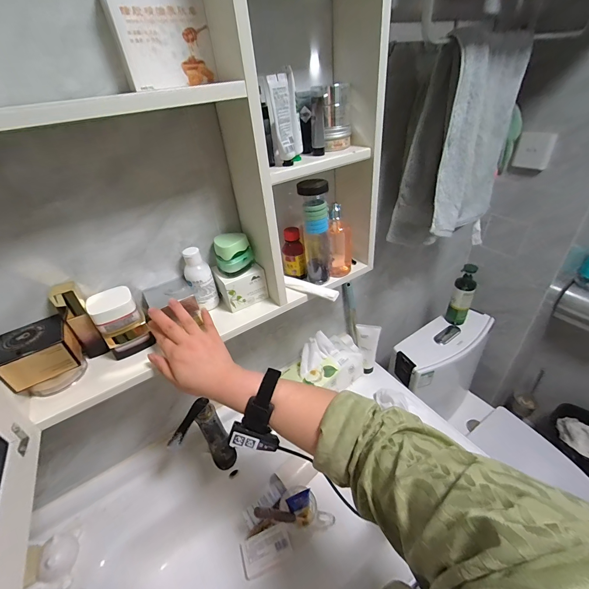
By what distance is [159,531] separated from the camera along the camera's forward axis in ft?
2.08

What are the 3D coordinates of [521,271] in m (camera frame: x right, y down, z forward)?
(0.775, -0.078, 1.020)

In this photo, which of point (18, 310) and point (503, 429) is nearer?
point (18, 310)

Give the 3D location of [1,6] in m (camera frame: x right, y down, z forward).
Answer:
(-0.293, -0.288, 0.299)

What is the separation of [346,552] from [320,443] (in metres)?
0.48

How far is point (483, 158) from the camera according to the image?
25.27 inches

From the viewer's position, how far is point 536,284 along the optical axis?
1.01 metres

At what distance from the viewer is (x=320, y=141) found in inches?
18.67

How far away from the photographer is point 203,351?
0.43m

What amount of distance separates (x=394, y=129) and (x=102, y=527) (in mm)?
1039

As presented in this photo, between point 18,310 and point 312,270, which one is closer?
point 18,310

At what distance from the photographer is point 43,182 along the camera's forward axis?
0.37 meters

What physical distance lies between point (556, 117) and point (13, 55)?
1.11 m

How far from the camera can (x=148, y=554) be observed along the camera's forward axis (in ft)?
1.97

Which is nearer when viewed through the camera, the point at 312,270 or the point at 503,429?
the point at 312,270

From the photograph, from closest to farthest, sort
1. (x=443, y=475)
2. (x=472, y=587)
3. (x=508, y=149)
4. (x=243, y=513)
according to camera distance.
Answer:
1. (x=472, y=587)
2. (x=443, y=475)
3. (x=243, y=513)
4. (x=508, y=149)

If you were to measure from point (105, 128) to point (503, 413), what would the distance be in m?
1.39

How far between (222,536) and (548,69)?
138.9 centimetres

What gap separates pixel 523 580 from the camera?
168 millimetres

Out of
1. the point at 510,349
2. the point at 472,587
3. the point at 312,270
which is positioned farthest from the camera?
the point at 510,349

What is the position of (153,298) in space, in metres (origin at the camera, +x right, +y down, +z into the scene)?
(-0.230, 0.006, 0.488)

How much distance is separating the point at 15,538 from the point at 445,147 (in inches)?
30.20

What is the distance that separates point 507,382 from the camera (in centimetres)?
150.0
